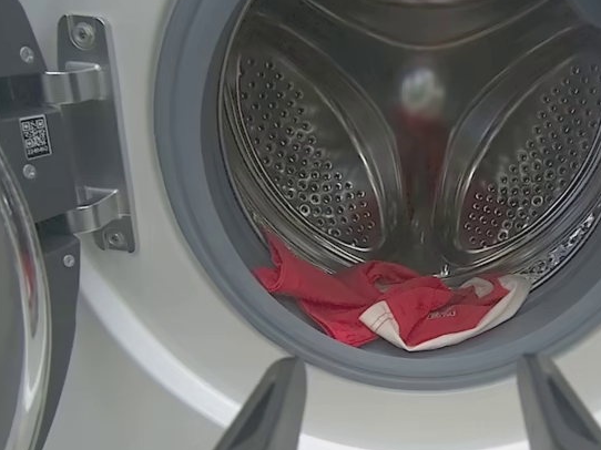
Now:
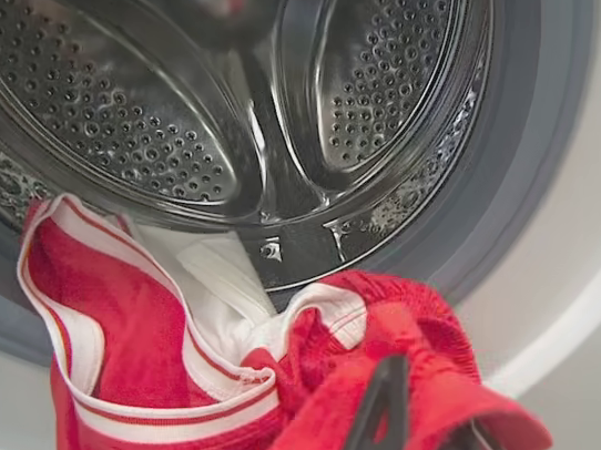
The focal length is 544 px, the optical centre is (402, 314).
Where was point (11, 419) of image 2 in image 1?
[206, 347]
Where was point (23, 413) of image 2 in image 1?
[215, 346]
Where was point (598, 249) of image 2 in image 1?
out of view
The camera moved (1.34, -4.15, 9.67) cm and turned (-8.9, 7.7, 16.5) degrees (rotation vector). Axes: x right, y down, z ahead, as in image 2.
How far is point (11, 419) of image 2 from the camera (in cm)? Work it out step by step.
Match in image 1: (206, 347)
Lens distortion: too large to triangulate
Depth by eye ≈ 27.0 cm
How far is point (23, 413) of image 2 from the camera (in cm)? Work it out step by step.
Match in image 1: (215, 346)
Lens distortion: too large to triangulate
Depth by eye ≈ 27.1 cm
